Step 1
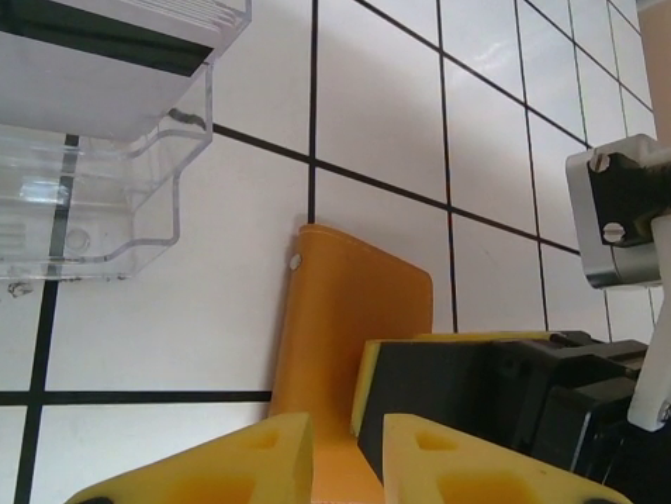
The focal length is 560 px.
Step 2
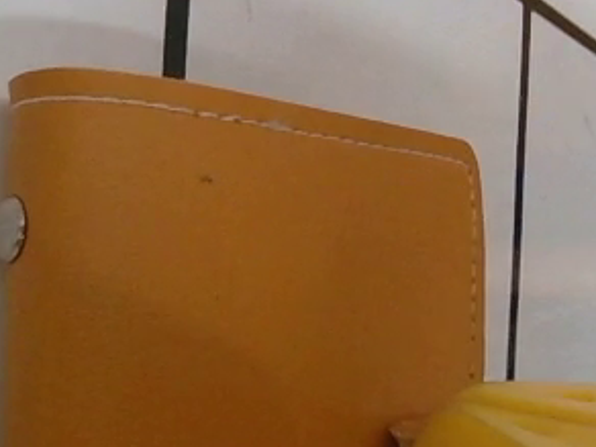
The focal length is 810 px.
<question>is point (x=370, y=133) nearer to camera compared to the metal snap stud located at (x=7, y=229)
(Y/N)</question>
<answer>N</answer>
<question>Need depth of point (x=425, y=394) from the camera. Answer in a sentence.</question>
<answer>Its depth is about 4.5 inches.</answer>
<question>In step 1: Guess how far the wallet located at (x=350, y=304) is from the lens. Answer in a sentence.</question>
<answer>Its depth is about 9.0 inches.</answer>
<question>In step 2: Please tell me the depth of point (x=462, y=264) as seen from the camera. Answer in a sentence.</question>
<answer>The depth is 4.8 inches.</answer>
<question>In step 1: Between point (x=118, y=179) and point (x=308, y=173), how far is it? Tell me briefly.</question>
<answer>About 3.3 inches.</answer>
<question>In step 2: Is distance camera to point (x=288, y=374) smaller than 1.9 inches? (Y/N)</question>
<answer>N</answer>
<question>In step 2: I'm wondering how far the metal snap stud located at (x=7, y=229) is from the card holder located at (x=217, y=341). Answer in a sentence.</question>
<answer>My estimate is 1.0 inches.</answer>
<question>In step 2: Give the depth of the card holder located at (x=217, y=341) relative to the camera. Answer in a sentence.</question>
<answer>It's roughly 3.5 inches from the lens.</answer>
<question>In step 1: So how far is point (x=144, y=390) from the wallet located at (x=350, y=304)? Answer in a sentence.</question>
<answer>The distance is about 3.4 inches.</answer>
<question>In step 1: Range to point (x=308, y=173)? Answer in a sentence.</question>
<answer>I'd say 9.6 inches.</answer>
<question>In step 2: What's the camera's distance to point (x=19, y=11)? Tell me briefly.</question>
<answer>About 3.6 inches.</answer>
